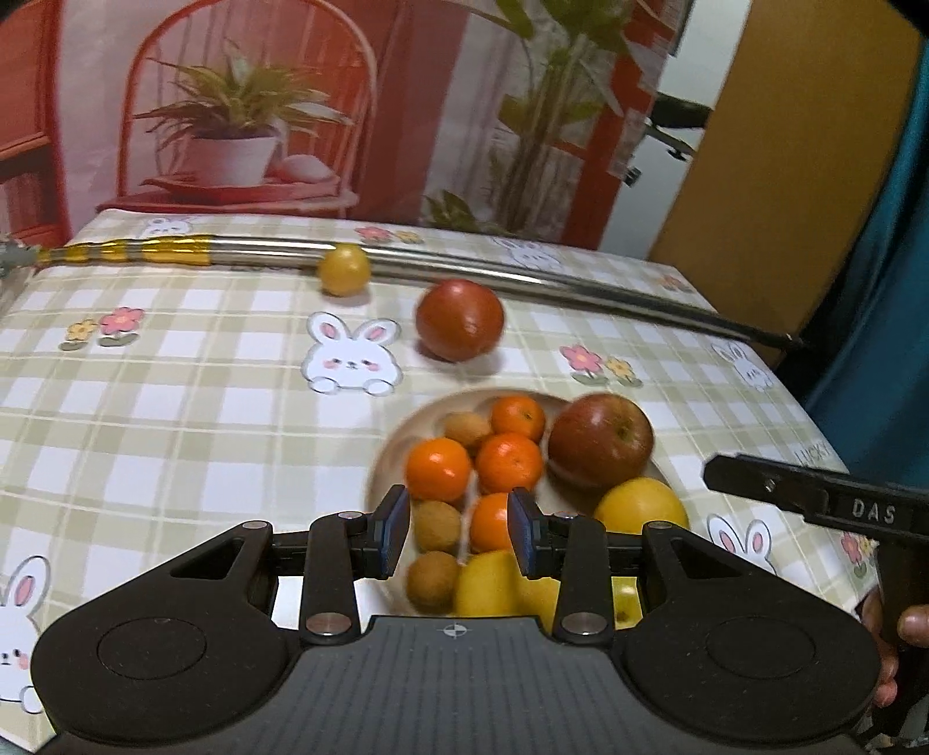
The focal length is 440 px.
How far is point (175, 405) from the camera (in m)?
0.25
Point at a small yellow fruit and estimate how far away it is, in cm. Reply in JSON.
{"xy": [343, 271], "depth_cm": 35.0}
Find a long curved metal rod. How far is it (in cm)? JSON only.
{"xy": [179, 250], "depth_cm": 34.7}
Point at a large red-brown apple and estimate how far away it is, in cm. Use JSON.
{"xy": [601, 441], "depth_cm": 23.4}
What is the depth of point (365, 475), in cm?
24.9
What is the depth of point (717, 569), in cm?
7.3
